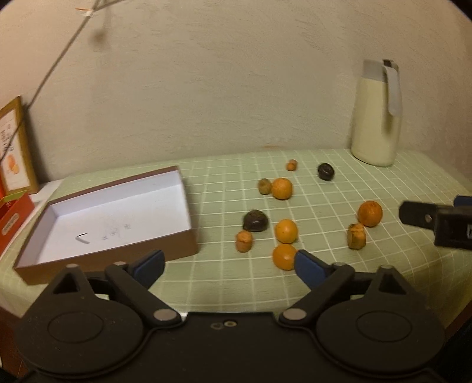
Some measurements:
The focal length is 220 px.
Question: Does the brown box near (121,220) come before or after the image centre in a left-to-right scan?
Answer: before

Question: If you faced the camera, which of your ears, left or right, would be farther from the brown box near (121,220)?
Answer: left

